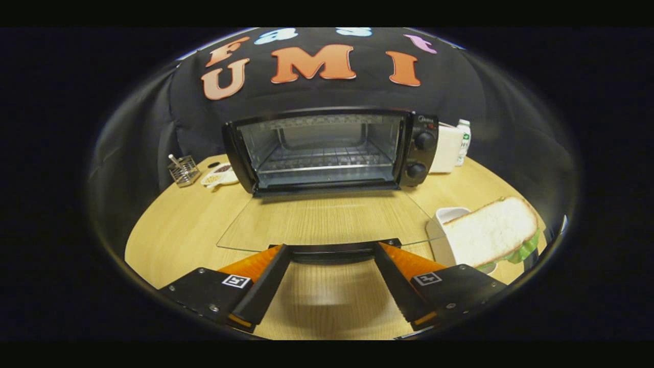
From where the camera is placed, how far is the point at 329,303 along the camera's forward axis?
145 mm

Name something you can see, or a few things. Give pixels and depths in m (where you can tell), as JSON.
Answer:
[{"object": "black toaster oven", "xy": [332, 151]}, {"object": "dark handle", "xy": [332, 251], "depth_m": 0.179}, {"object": "white dish", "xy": [444, 217], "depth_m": 0.213}, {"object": "light wooden counter", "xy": [168, 225]}]

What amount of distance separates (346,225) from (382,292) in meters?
0.134

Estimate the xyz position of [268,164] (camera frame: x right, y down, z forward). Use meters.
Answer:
(-0.140, -0.067, 0.349)

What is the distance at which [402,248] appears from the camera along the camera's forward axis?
0.209 meters

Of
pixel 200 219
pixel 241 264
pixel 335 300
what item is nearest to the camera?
pixel 241 264

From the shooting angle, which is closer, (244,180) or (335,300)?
(335,300)

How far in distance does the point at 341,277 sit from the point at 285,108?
29.54 inches

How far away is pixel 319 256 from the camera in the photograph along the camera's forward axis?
0.589 feet

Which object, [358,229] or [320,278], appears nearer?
[320,278]

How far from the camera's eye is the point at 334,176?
0.338 m

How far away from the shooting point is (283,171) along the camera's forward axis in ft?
1.062

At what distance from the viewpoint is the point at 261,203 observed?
31.6 centimetres

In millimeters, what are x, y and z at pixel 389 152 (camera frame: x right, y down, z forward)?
(115, -88, 311)

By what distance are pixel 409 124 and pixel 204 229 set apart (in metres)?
0.438

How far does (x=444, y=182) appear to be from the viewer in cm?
35.0

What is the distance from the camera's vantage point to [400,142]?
0.259m

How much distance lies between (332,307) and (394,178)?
0.269 metres
